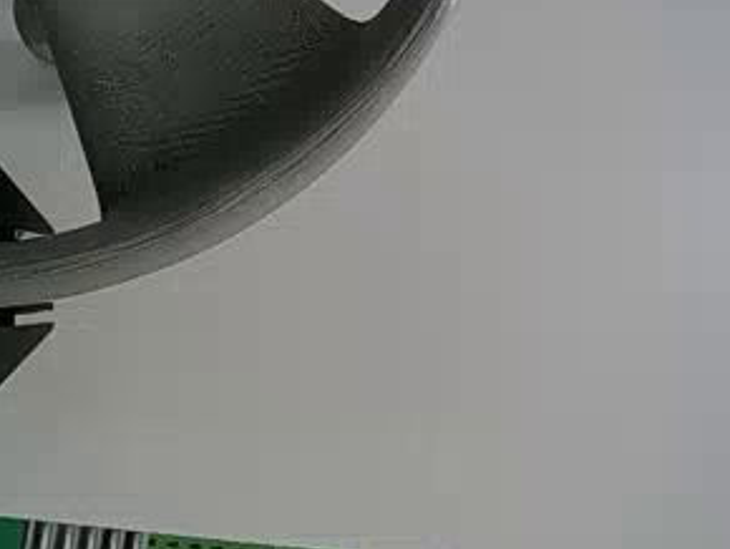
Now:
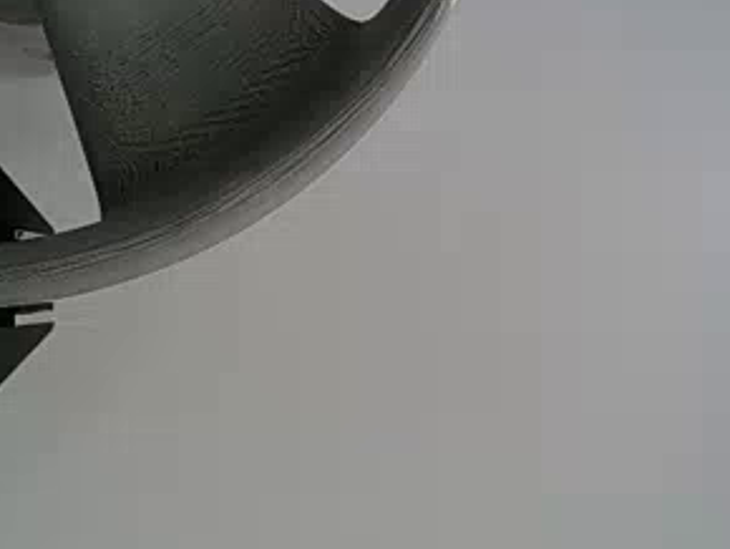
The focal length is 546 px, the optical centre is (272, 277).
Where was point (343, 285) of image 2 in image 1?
[322, 274]
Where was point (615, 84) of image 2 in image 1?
[553, 112]
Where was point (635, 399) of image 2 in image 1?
[568, 374]
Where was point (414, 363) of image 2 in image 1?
[379, 339]
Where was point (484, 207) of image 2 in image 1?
[440, 213]
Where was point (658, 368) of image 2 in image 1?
[588, 349]
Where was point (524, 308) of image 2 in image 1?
[473, 296]
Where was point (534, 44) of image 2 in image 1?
[484, 79]
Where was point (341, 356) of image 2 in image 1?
[319, 331]
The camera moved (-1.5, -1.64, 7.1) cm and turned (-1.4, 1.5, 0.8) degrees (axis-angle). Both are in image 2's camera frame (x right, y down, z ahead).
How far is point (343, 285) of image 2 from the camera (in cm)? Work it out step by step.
In image 1: (322, 274)
Lens distortion: small
Without the rotation = (322, 274) rotated by (1.4, -1.5, -0.8) degrees = (307, 260)
Parallax in x = 307 − 343 = -36 px
Pixels from centre = 307 − 272 = 35 px
Depth = (focal length × move right − pixels from centre × move ahead) ÷ parallax = (546 × (-1.5) − 35 × 7.1) ÷ (-36) = (-819 − 248.5) ÷ (-36) = -1067.5 ÷ (-36) = 29.7 cm
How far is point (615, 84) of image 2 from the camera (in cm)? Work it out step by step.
In image 1: (553, 112)
Lens distortion: small
Without the rotation = (553, 112) rotated by (1.4, -1.5, -0.8) degrees = (535, 96)
Parallax in x = 535 − 615 = -80 px
Pixels from centre = 535 − 272 = 263 px
Depth = (focal length × move right − pixels from centre × move ahead) ÷ parallax = (546 × (-1.5) − 263 × 7.1) ÷ (-80) = (-819 − 1867.3) ÷ (-80) = -2686.3 ÷ (-80) = 33.6 cm
